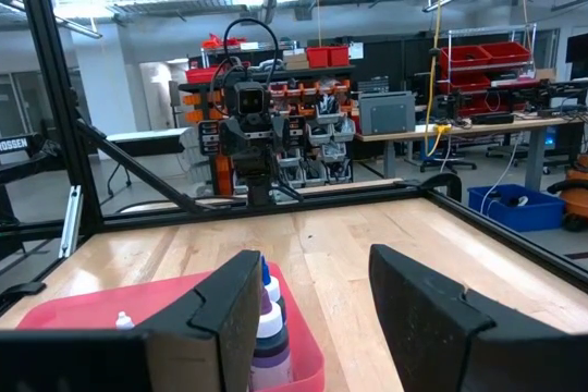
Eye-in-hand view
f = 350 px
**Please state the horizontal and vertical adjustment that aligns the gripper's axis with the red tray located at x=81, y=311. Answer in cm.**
The alignment correction needed for the red tray located at x=81, y=311 in the tool frame is 21.9 cm left and 18.2 cm down.

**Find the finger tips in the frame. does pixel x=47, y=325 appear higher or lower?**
Pixel x=47, y=325 is lower in the frame.

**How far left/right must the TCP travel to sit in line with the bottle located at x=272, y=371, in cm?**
The left/right gap between the gripper fingers and the bottle located at x=272, y=371 measures 1.8 cm left.

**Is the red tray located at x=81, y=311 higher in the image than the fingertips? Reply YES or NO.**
NO.

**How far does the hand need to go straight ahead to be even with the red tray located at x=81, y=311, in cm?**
In the gripper's forward direction, the gap from the tips to the red tray located at x=81, y=311 measures 19.8 cm.

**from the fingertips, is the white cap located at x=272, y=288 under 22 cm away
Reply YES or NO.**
YES.

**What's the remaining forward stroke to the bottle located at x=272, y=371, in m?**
Ignoring sideways offset, the bottle located at x=272, y=371 is ahead of the fingertips along the approach axis by 0.097 m.

